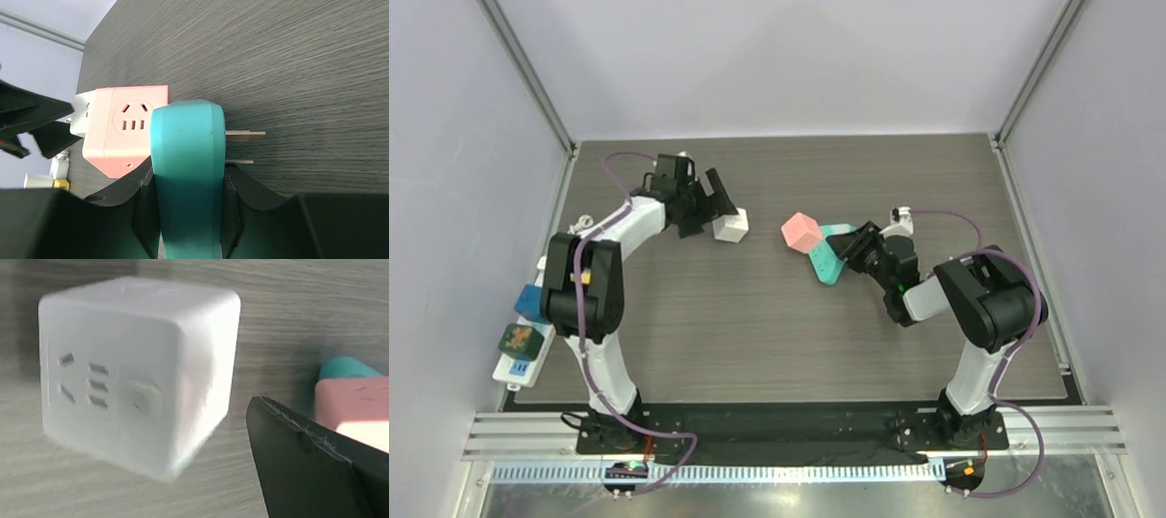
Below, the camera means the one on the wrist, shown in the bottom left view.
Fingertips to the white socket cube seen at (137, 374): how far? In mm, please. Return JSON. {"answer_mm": 17}
